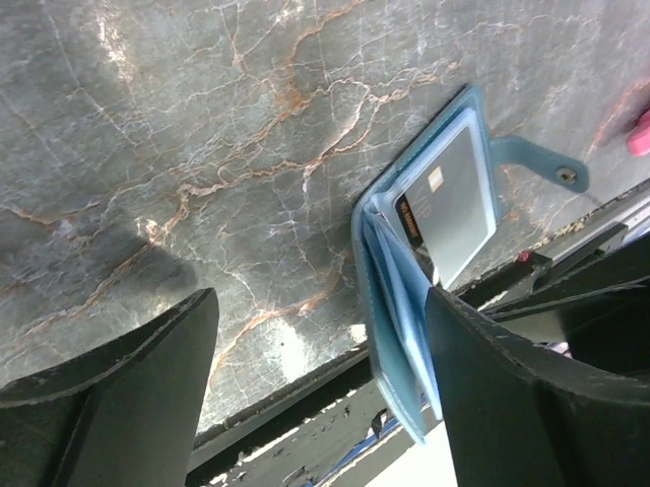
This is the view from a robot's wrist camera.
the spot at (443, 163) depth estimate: 206 millimetres
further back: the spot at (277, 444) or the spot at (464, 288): The spot at (464, 288)
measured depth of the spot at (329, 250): 191 millimetres
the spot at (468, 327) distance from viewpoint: 108 millimetres
